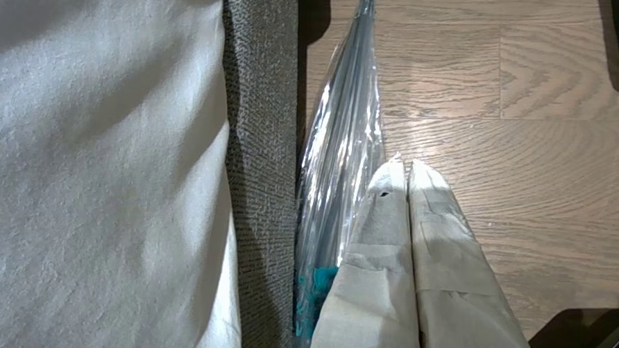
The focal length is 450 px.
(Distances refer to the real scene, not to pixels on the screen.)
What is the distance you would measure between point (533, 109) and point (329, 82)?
26.9 cm

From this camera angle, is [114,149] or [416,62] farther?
[416,62]

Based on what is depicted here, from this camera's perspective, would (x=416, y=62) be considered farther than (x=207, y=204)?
Yes

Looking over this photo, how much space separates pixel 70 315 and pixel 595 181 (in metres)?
0.594

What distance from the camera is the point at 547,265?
0.547 metres

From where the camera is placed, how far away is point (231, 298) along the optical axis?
0.268m

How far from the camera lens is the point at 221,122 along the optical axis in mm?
282

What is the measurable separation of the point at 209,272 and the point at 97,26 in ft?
0.430

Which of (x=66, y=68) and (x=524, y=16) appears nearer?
(x=66, y=68)

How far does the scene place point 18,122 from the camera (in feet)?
0.485

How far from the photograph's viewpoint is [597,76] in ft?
1.846

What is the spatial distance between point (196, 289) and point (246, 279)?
0.093 m

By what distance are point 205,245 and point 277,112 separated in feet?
0.630

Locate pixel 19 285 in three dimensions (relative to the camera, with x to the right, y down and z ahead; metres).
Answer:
(-0.086, 0.034, 0.145)

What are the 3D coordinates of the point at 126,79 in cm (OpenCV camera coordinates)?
(-7.3, -3.8, 19.5)

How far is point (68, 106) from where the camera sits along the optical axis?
0.546 feet

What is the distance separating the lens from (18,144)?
14.7 cm

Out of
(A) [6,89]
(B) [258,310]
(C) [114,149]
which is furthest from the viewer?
(B) [258,310]

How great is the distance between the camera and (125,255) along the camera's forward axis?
18.9cm

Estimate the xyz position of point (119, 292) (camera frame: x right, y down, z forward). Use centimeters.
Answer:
(-7.3, 4.6, 18.4)

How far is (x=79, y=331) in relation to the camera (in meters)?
0.168

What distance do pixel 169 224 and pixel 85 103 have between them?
6.8 centimetres

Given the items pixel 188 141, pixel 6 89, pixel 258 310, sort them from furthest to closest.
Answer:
pixel 258 310
pixel 188 141
pixel 6 89
